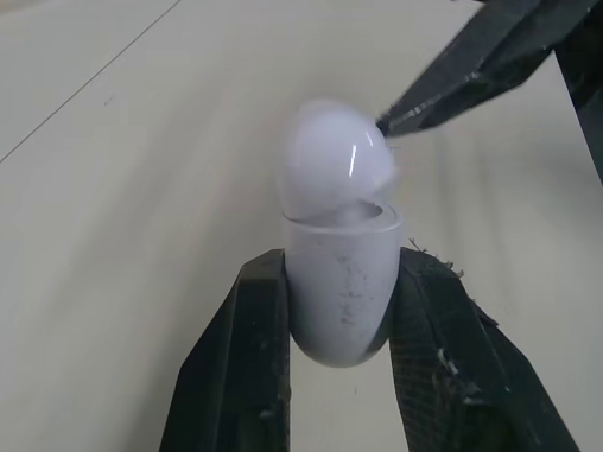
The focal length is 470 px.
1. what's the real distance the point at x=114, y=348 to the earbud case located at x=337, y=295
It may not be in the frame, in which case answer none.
approx 16cm
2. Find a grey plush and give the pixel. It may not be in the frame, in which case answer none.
none
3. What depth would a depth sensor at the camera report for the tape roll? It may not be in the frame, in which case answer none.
none
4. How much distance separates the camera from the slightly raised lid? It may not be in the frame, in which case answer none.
The slightly raised lid sits about 7cm away.
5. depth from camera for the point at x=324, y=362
8cm or so.
